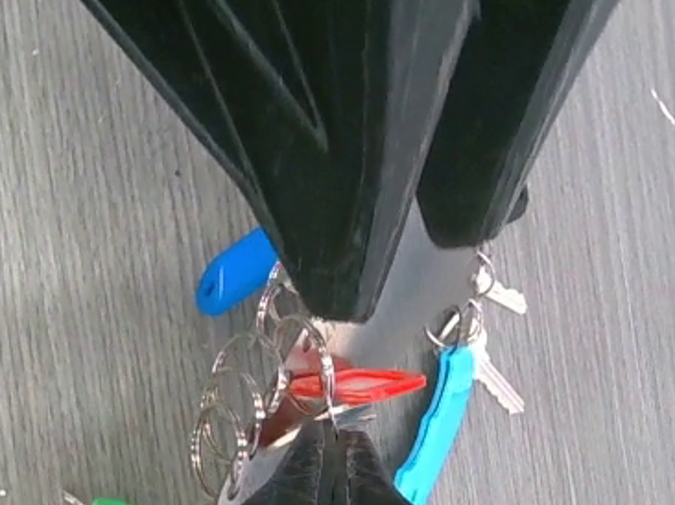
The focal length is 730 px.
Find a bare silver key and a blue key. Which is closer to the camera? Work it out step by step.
Bare silver key: at (487, 375), depth ≈ 29.5 cm
Blue key: at (235, 275), depth ≈ 22.9 cm
Comparison: 22.9 < 29.5
Closer: blue key
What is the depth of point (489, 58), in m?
0.119
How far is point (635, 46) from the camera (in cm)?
34.5
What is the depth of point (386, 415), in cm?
27.1
